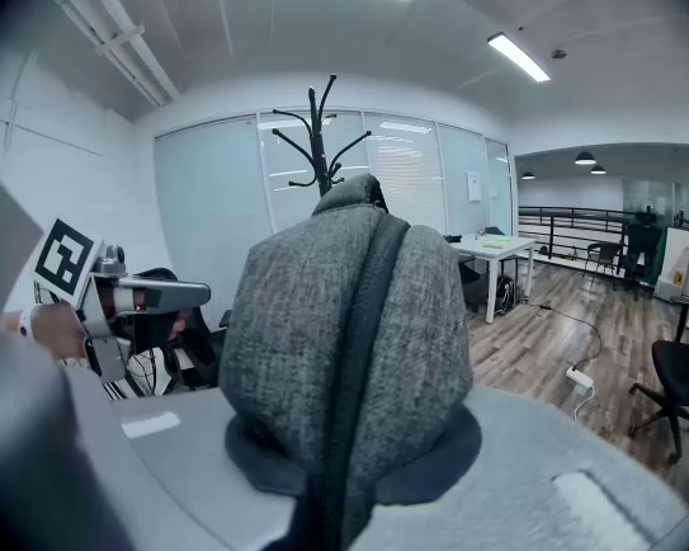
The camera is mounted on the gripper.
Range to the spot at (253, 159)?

150cm

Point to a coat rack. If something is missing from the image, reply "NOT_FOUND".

(319, 146)

